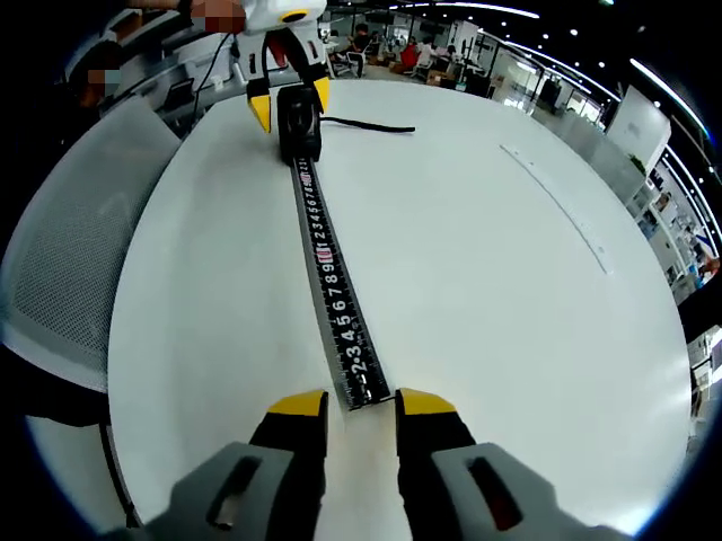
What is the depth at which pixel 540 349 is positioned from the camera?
0.490 ft

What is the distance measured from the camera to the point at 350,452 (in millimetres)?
110

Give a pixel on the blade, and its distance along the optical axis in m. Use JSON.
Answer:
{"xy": [328, 259], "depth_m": 0.164}

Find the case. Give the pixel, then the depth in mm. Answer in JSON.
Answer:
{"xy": [296, 118], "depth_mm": 201}

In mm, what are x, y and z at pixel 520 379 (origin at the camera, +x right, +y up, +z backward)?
(114, -75, -137)

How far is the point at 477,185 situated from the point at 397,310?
201 mm

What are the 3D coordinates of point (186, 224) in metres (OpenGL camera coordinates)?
(-0.181, 0.053, -0.187)

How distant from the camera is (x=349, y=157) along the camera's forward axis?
25.6 centimetres

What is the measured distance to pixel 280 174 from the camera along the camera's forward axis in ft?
0.760

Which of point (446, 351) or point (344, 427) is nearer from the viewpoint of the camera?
point (344, 427)

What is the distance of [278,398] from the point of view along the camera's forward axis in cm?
12.3

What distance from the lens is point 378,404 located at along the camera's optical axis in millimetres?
126

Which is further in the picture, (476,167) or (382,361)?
(476,167)

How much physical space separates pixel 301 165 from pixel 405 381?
0.222 meters

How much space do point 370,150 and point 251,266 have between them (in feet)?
0.672

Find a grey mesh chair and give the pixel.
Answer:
(68, 259)

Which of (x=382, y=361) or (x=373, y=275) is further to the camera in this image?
(x=373, y=275)

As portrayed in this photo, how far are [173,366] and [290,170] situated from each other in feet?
0.728

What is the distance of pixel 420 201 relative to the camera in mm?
222

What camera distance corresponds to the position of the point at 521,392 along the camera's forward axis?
13.1 cm
